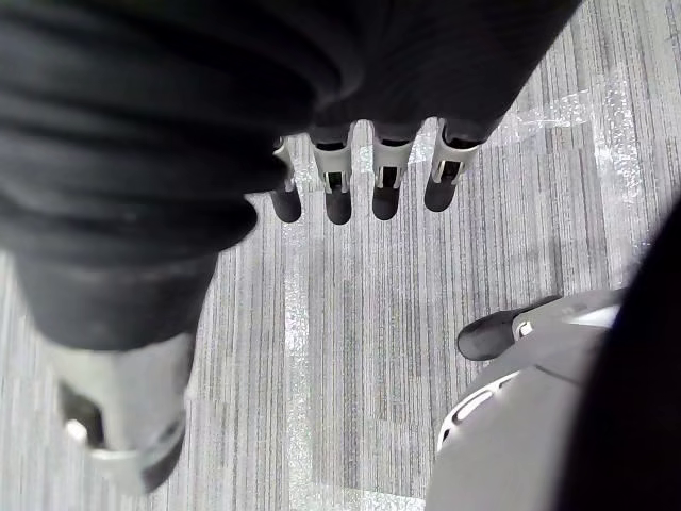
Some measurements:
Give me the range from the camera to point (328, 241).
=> About 68 centimeters from the camera.
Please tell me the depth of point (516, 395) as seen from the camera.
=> Point (516, 395) sits about 17 centimeters away.
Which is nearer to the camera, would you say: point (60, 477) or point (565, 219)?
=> The closer one is point (565, 219).
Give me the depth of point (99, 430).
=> Depth: 8 centimeters.
